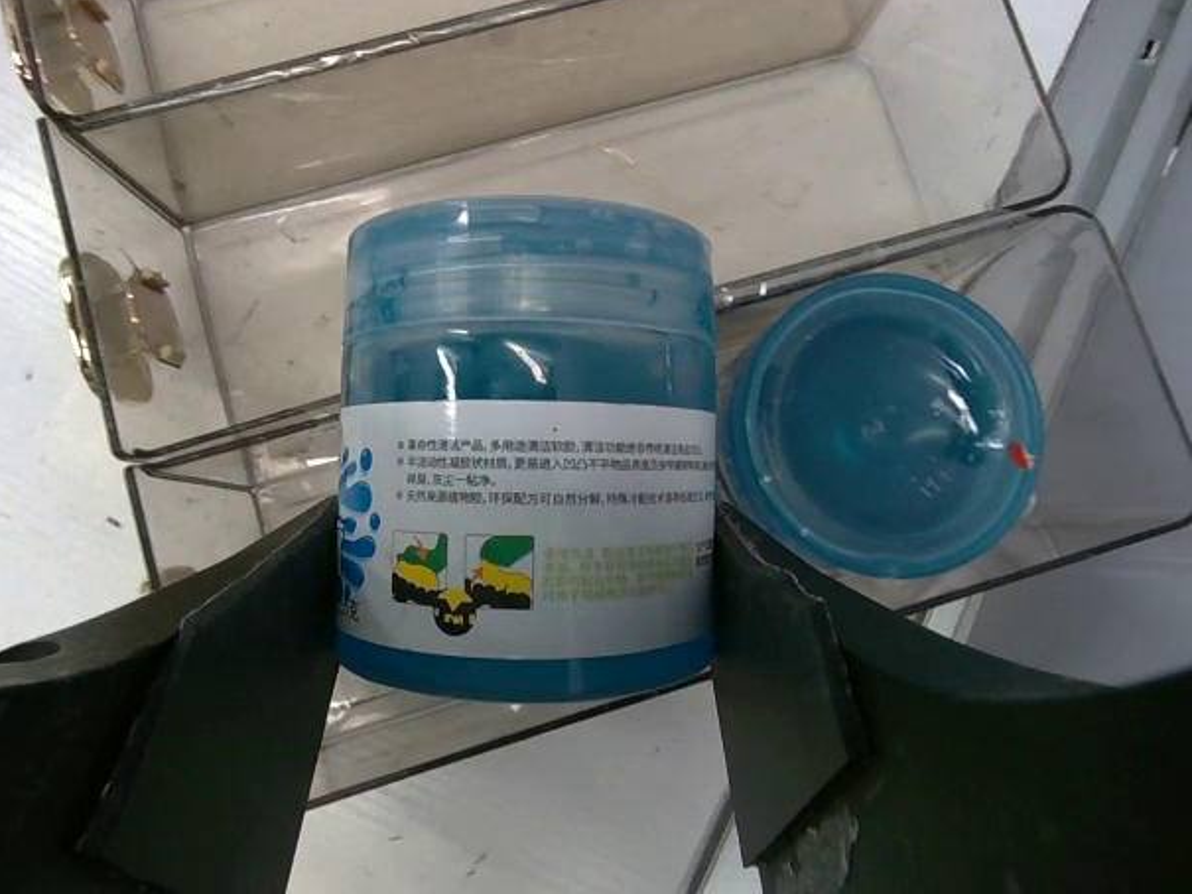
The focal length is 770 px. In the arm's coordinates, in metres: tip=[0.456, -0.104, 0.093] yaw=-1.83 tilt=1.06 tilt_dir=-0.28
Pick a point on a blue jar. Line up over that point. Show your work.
Blue jar: pixel (529, 479)
Spot straight below the gripper: (529, 518)
Error right in the picture ≈ -0.001 m
Error up in the picture ≈ 0.003 m
Picture right, in the arm's axes = (cos(yaw), sin(yaw)) = (cos(-1.83), sin(-1.83)) = (-0.256, -0.967)
Picture up, in the arm's axes = (-sin(yaw), cos(yaw)) = (0.967, -0.256)
Move = error right · picture right + error up · picture up = -0.001 · (-0.256, -0.967) + 0.003 · (0.967, -0.256) = (0.003, 0.000) m
Goal = tip + move = (0.456, -0.104) + (0.003, 0.000) = (0.459, -0.104) m
Length of the move = √(0.003² + 0.000²) = 0.003 m
Lined up before the move (within 0.02 m)? 0.003 < 0.02, so yes
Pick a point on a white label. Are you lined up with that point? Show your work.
White label: pixel (511, 528)
Spot straight below the gripper: (529, 518)
Error right in the picture ≈ -0.003 m
Error up in the picture ≈ -0.004 m
Picture right, in the arm's axes = (cos(yaw), sin(yaw)) = (cos(-1.83), sin(-1.83)) = (-0.256, -0.967)
Picture up, in the arm's axes = (-sin(yaw), cos(yaw)) = (0.967, -0.256)
Move = error right · picture right + error up · picture up = -0.003 · (-0.256, -0.967) + (-0.004) · (0.967, -0.256) = (-0.003, 0.004) m
Goal = tip + move = (0.456, -0.104) + (-0.003, 0.004) = (0.453, -0.100) m
Length of the move = √((-0.003)² + 0.004²) = 0.005 m
Lined up (within 0.02 m)? 0.005 < 0.02, so yes
